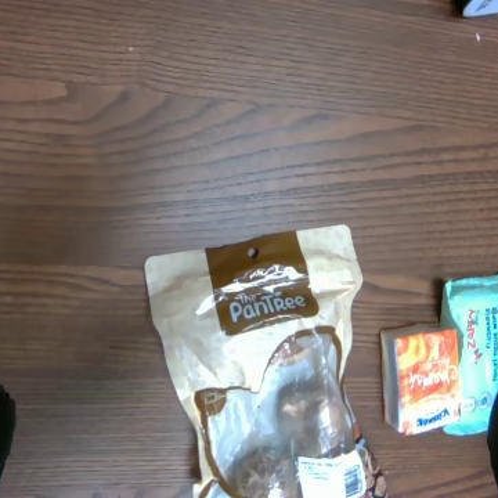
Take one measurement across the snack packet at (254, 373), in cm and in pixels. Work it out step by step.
True size: about 12.7 cm
Endpoints: (173, 384), (345, 362)
Size in pixels = sqrt((345 - 173)^2 + (384 - 362)^2) = 173 px
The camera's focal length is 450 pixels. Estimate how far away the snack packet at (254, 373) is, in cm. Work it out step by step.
Distance from the camera = focal length * true size / size in pixels = 450 * 12.7 / 173 = 33.0 cm
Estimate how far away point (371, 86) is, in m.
0.34
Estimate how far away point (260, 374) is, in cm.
31.4
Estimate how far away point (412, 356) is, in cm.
33.1
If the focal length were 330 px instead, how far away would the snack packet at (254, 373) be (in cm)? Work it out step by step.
Distance from the camera = focal length * true size / size in pixels = 330 * 12.7 / 173 = 24.2 cm
